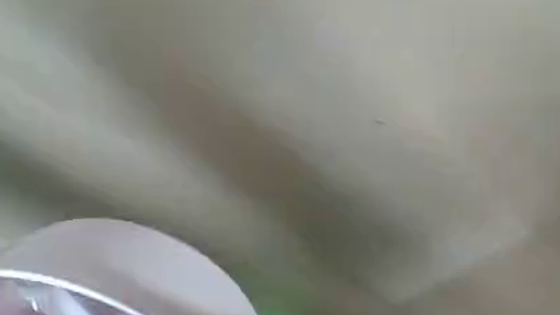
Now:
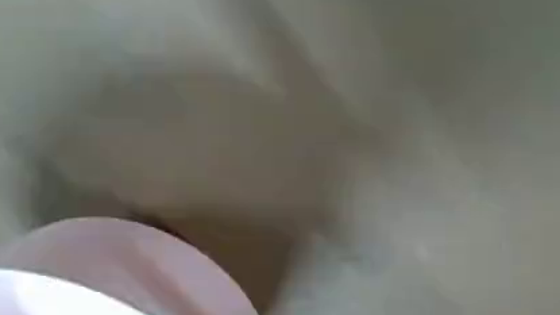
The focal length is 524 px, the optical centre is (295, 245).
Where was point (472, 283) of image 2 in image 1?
out of view
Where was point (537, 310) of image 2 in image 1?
out of view
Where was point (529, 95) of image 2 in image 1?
out of view
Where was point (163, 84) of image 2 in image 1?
out of view
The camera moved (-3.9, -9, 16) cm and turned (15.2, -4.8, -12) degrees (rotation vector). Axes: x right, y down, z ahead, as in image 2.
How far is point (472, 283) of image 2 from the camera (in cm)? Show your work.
Same point in image 1: out of view, so can't triangulate
Depth by eye ≈ 18.6 cm
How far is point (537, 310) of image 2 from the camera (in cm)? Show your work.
Same point in image 1: out of view, so can't triangulate
Depth by eye ≈ 18.9 cm
